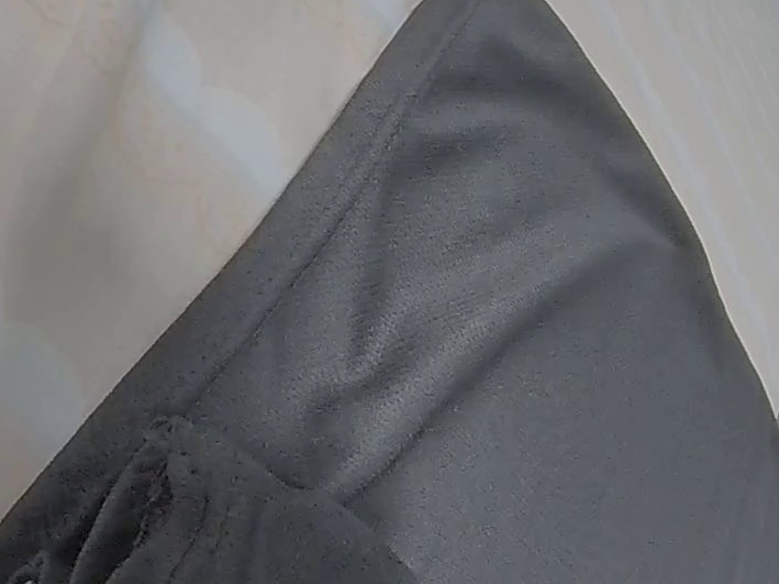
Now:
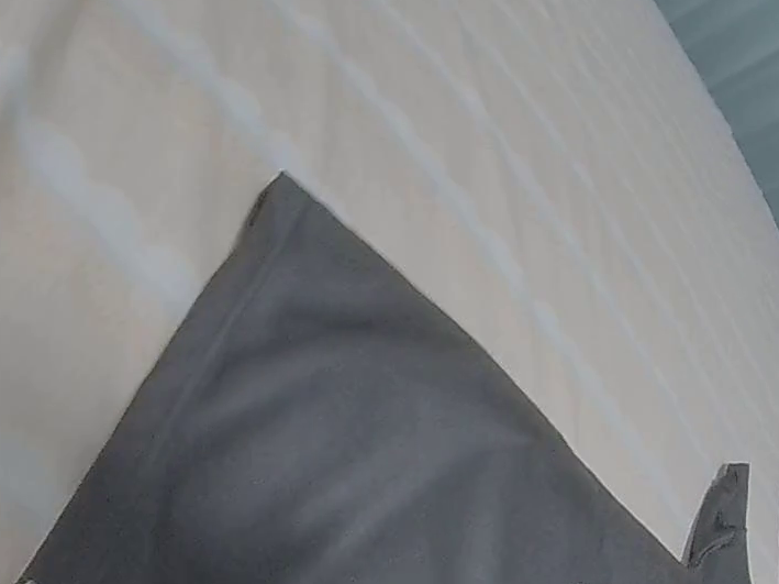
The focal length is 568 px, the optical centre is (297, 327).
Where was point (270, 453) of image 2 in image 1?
[474, 180]
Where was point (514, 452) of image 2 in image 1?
[663, 255]
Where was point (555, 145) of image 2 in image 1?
[681, 0]
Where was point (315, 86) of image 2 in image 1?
out of view
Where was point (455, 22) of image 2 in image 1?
out of view
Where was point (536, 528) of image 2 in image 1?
[677, 338]
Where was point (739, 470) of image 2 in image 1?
out of view
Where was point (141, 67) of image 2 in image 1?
out of view
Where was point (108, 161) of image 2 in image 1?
out of view
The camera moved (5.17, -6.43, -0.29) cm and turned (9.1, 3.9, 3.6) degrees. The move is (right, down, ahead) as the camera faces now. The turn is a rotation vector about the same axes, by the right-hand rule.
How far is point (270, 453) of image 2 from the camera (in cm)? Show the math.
Same point in image 1: (474, 180)
Lens distortion: too large to triangulate
Estimated depth: about 18.8 cm
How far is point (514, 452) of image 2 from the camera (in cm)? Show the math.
Same point in image 1: (663, 255)
Lens distortion: too large to triangulate
Estimated depth: about 25.5 cm
